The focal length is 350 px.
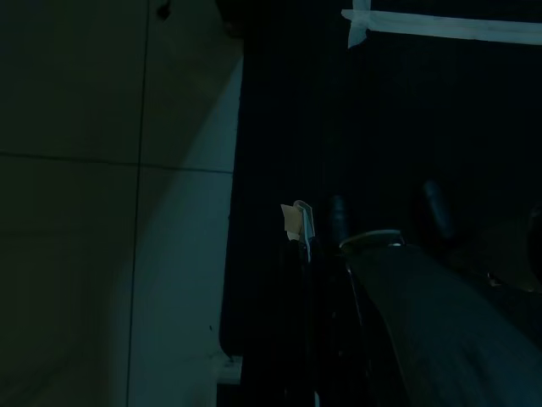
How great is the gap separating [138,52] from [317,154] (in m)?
0.391

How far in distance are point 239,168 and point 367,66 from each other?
0.990ft

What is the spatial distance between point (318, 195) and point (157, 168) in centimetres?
31.5

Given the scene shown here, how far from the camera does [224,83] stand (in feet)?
2.120

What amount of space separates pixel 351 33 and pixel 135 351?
0.749m

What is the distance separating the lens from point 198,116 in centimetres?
65.4

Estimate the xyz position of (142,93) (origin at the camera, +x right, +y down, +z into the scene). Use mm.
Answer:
(-254, -210, 660)

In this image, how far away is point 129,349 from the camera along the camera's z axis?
2.311ft

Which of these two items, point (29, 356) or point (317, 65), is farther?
point (29, 356)

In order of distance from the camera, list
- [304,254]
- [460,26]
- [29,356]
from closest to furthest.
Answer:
[304,254] → [460,26] → [29,356]

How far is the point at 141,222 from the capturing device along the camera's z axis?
0.682 meters

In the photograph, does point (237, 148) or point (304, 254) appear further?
point (237, 148)

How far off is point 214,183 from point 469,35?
0.542 m

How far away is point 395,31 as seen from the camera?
62.8 cm

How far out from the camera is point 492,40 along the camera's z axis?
2.058ft

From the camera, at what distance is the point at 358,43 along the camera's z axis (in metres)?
0.630

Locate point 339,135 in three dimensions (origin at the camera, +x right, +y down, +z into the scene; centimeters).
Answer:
(11.8, -12.6, 64.1)

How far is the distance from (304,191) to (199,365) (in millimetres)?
405

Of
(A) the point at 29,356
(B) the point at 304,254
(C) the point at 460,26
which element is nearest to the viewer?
(B) the point at 304,254

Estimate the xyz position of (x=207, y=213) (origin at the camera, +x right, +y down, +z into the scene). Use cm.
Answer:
(-13.0, 1.9, 66.9)

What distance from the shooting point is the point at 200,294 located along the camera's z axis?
681 millimetres

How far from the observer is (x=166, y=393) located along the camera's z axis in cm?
69.9
